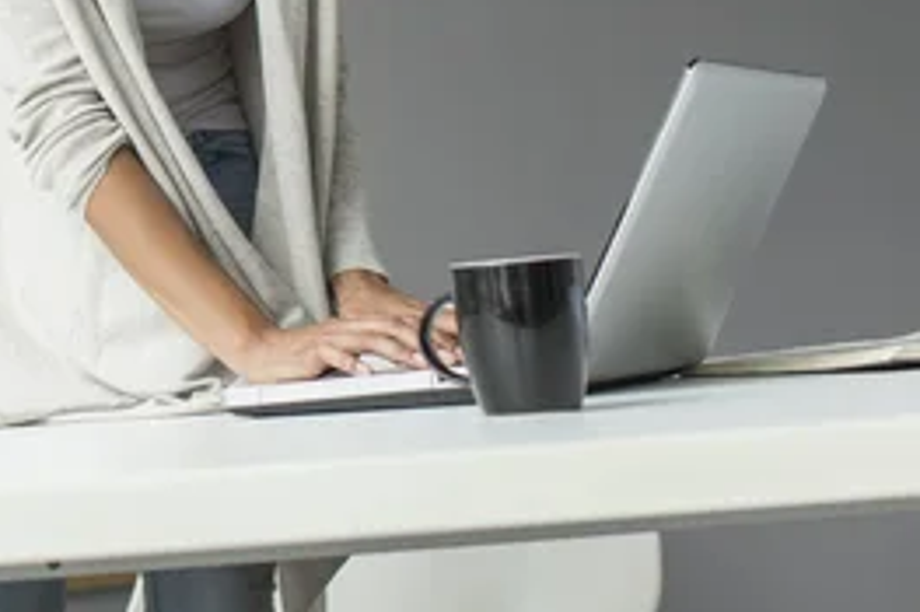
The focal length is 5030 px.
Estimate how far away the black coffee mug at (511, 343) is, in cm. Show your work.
Opposite edges: (416, 332), (586, 332)
Physical size: about 12.8 cm
Size in the image = 586 - 416 = 170 px
Depth = focal length * physical size / size in the image = 5030 * 12.8 / 170 = 378.7 cm
